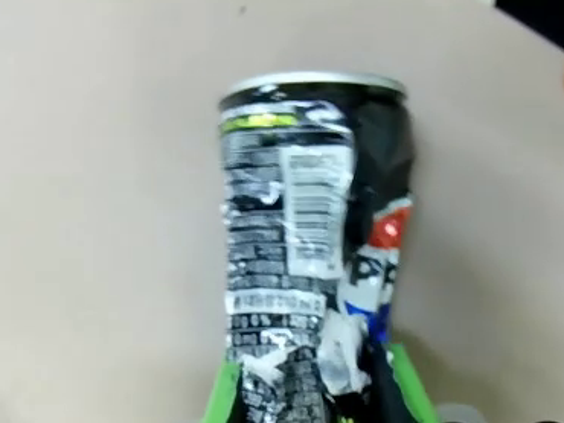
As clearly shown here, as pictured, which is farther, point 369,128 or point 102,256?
point 102,256

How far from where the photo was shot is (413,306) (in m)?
0.17

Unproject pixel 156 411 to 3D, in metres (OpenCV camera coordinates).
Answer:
(-0.043, 0.068, 0.180)

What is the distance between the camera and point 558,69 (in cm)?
17.0

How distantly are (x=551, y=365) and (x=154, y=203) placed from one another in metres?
0.14

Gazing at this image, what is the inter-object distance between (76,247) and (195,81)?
7.2 centimetres

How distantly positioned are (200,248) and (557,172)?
0.394 ft

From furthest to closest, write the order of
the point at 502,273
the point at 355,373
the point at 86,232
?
the point at 86,232 → the point at 502,273 → the point at 355,373

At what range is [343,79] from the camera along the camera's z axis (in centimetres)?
13.8

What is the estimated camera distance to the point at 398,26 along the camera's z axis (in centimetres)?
17.9

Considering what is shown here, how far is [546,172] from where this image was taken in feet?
0.55

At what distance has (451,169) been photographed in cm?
17.2

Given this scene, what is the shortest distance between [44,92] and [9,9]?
0.05m

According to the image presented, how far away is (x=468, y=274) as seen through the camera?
0.553 ft

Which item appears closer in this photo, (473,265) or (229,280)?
(229,280)

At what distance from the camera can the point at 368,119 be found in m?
0.14

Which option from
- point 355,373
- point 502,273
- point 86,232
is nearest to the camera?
point 355,373

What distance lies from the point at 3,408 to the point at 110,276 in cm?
7.2

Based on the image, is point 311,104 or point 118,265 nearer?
point 311,104

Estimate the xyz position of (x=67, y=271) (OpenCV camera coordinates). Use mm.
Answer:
(-76, 21, 189)

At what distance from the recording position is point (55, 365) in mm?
187

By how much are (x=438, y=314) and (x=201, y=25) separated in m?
0.13

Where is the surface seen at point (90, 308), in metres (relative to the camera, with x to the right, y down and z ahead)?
(-0.067, 0.033, 0.186)
